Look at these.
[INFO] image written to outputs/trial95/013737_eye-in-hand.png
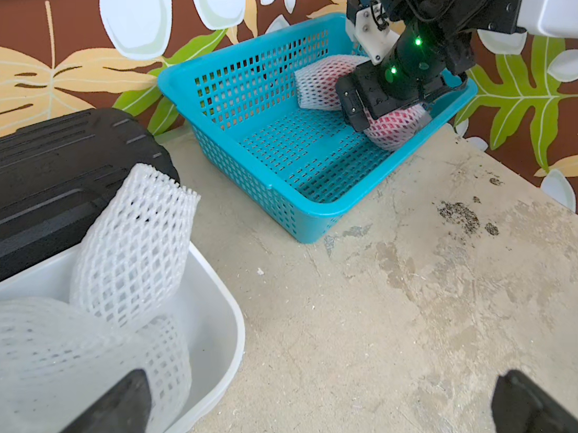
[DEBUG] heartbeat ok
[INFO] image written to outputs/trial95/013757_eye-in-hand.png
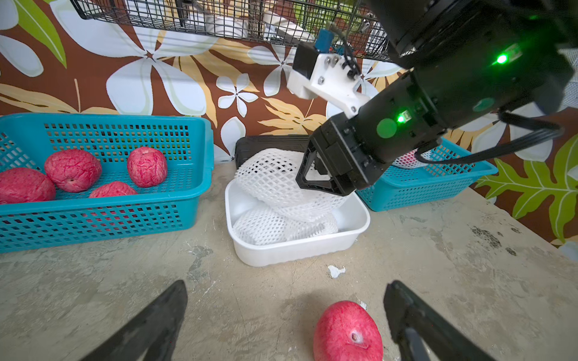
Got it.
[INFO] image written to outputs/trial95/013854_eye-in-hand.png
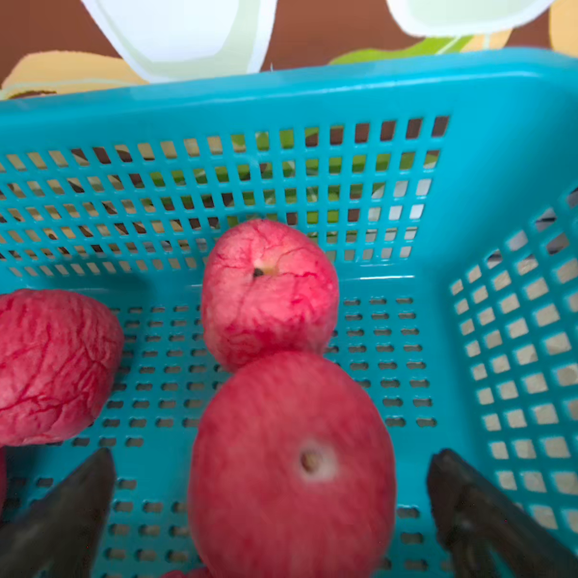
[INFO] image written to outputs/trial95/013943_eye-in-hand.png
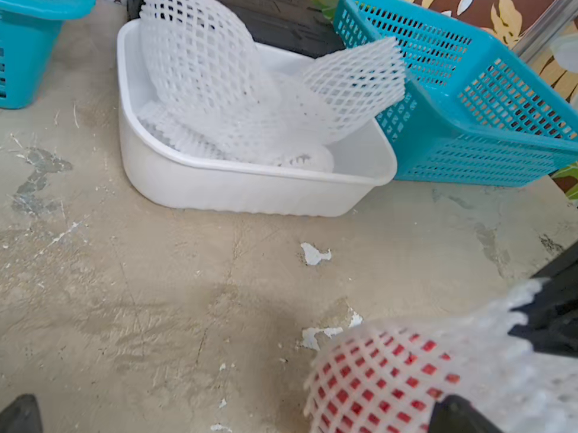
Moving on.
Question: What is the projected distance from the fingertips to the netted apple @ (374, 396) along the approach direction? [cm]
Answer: 5.0

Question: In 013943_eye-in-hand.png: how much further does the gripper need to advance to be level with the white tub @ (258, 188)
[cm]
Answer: 20.5

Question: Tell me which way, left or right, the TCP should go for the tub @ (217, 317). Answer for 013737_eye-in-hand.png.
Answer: left

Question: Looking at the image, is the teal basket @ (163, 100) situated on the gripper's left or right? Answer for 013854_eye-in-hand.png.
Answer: left

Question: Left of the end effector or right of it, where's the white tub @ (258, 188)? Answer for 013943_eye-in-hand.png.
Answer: right

